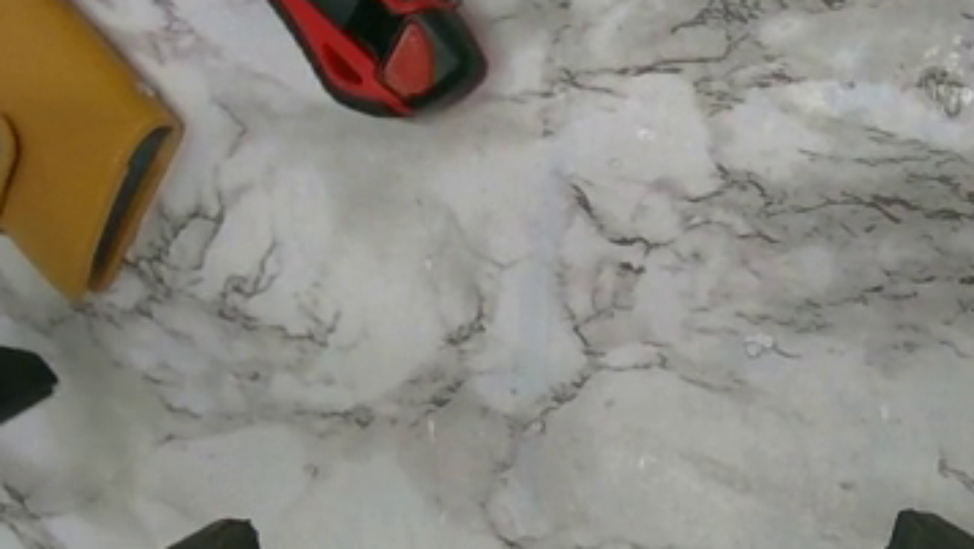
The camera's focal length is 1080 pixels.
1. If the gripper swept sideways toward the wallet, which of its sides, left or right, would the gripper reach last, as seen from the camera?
left
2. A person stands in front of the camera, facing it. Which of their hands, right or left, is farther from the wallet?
left
